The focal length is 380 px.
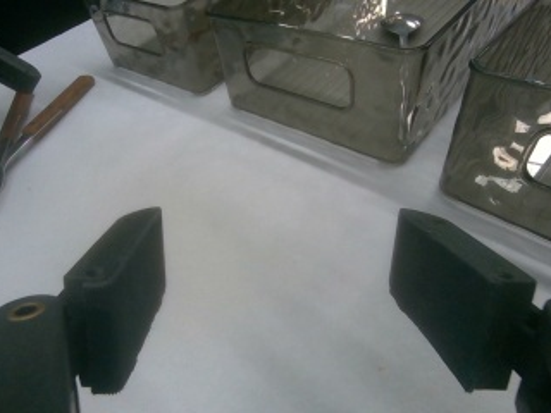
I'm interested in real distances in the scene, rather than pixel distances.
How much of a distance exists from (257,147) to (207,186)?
4.9 centimetres

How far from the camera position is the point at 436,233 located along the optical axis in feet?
0.289

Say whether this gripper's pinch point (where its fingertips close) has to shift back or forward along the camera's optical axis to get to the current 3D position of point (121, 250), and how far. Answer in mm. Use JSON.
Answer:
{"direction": "back", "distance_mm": 39}

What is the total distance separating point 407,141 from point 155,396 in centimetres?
19.3

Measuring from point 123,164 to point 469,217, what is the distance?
9.20 inches

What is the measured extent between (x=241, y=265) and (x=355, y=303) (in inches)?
2.46

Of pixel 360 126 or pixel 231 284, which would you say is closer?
pixel 231 284

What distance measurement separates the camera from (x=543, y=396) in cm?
6.4

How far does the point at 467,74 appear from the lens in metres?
0.266

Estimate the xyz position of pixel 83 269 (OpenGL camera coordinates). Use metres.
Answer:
(-0.036, -0.012, -0.067)

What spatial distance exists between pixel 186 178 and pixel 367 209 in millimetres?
123

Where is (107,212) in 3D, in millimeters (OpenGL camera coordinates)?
(-114, -4, -245)

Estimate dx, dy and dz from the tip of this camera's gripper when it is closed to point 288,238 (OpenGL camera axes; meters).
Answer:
(0.008, -0.012, -0.102)

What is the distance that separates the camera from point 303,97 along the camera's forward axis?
0.811ft

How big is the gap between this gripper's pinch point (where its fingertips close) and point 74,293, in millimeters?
61

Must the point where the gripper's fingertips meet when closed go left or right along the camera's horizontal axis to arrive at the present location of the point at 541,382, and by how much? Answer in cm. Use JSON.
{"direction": "right", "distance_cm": 4.5}

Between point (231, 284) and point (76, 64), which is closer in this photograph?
point (231, 284)

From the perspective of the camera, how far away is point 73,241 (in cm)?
23.1

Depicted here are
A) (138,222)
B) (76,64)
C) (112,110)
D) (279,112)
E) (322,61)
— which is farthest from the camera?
(76,64)

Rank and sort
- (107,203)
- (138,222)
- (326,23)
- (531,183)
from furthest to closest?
(326,23) > (107,203) > (531,183) > (138,222)

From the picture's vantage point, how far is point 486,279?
0.071 metres

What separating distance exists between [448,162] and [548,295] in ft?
0.249

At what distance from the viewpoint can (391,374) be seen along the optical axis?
16.2 cm

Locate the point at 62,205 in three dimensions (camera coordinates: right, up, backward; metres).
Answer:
(-0.152, 0.001, -0.255)

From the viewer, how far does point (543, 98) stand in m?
0.152

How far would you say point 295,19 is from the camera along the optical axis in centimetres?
33.5
